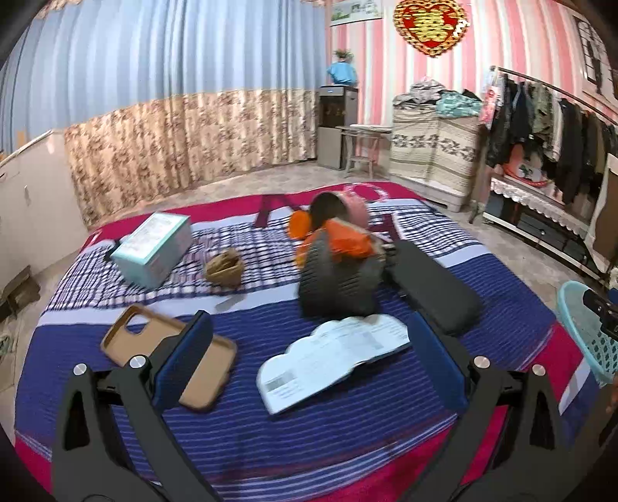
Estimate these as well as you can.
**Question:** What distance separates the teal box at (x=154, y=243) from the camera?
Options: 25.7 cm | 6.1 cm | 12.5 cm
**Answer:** 25.7 cm

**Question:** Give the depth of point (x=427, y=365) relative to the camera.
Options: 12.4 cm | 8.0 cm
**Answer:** 8.0 cm

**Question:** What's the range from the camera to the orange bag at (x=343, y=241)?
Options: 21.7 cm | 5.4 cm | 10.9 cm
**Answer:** 21.7 cm

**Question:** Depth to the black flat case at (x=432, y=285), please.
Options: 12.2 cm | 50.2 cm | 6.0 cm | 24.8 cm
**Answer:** 24.8 cm

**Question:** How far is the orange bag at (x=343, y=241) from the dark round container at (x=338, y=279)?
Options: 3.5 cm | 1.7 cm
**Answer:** 3.5 cm

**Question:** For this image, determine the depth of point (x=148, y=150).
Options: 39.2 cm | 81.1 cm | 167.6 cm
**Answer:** 167.6 cm

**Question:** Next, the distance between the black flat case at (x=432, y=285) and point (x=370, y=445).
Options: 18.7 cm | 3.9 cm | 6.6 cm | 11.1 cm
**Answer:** 18.7 cm

